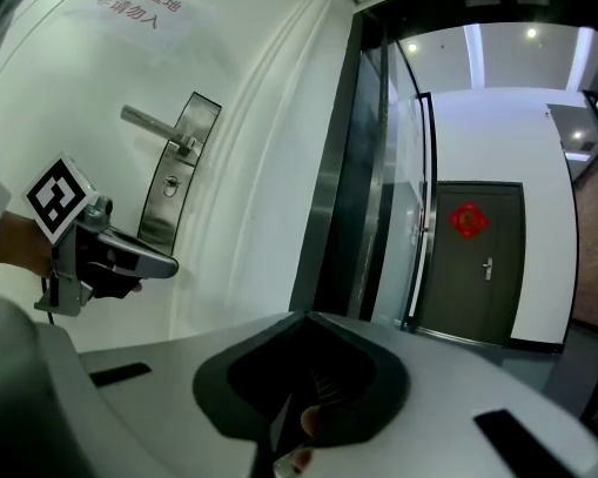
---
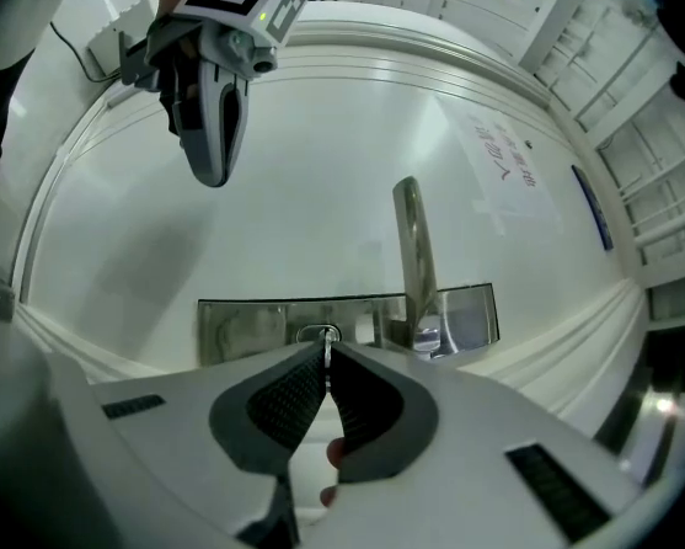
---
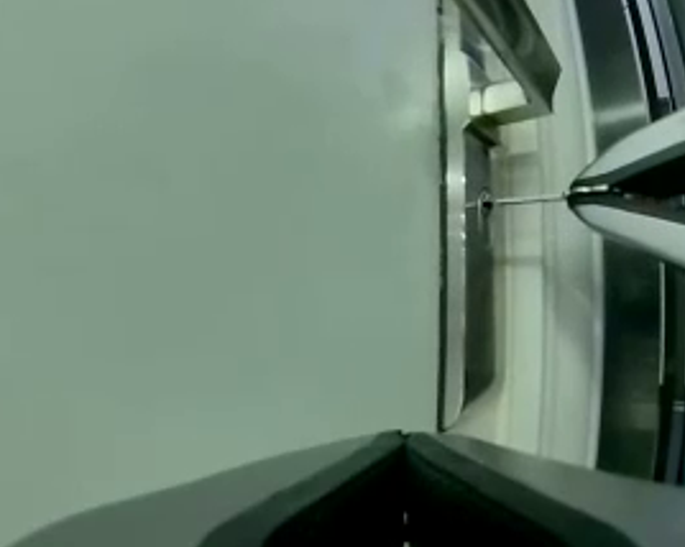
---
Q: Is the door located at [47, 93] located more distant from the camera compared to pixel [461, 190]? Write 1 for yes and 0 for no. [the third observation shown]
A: 0
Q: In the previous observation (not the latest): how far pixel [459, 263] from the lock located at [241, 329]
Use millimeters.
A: 252 mm.
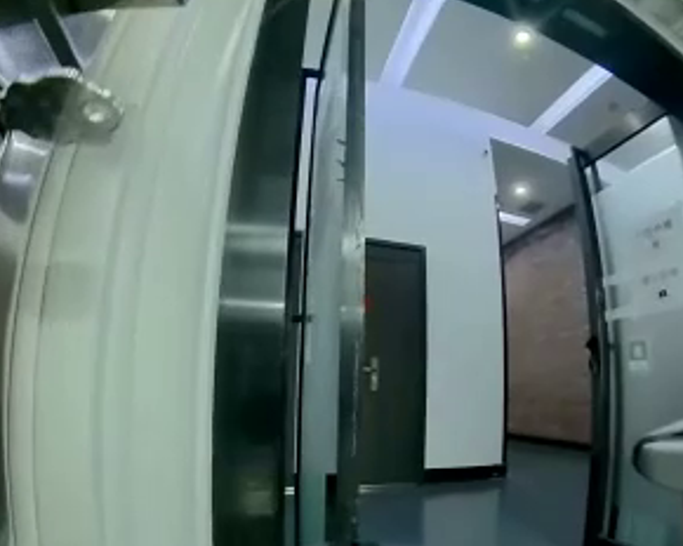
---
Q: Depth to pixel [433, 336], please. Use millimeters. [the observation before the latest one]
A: 210 mm.
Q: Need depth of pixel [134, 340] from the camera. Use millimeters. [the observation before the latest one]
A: 107 mm.
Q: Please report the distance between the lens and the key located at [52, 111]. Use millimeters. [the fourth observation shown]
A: 109 mm.
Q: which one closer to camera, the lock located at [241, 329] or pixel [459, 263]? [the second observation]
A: The lock located at [241, 329].
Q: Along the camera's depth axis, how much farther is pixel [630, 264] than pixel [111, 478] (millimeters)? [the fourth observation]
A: 1416 mm.
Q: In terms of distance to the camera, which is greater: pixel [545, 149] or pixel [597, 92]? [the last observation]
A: Pixel [545, 149].
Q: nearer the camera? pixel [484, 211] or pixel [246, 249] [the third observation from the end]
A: Pixel [246, 249].
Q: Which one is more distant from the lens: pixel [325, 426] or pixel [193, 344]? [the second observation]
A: Pixel [193, 344].
